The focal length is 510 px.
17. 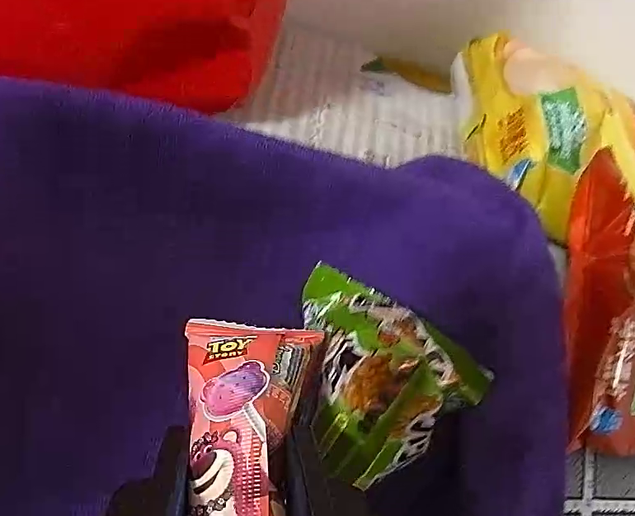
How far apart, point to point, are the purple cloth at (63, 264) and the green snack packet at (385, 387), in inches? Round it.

5 inches

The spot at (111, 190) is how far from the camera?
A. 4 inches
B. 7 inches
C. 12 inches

B

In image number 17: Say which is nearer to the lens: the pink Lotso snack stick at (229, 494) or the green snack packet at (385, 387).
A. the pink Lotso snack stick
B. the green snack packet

A

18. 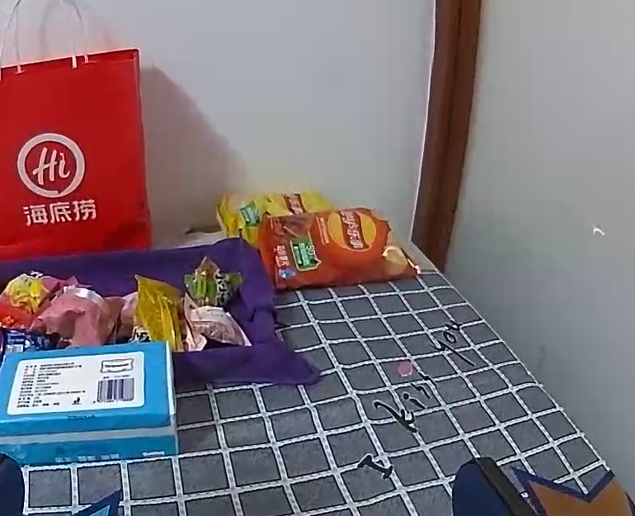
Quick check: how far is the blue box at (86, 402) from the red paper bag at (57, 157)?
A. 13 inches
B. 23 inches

A

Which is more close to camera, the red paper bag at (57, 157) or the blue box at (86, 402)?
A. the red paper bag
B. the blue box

B

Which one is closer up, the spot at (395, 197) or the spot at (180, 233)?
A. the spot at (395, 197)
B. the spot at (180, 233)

B

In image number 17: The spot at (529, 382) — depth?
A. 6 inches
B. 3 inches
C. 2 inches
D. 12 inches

A

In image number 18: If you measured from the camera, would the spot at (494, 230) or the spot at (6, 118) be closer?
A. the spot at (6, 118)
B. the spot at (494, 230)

A

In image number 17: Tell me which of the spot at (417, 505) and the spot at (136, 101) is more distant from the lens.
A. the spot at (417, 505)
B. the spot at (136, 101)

B

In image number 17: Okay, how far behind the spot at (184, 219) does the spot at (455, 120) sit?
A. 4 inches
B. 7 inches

A

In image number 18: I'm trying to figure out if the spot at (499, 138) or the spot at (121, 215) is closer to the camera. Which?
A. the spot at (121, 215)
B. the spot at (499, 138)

A

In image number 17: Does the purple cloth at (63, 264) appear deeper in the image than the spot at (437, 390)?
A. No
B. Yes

B

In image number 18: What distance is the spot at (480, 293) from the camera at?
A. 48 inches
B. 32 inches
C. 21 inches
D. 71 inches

B

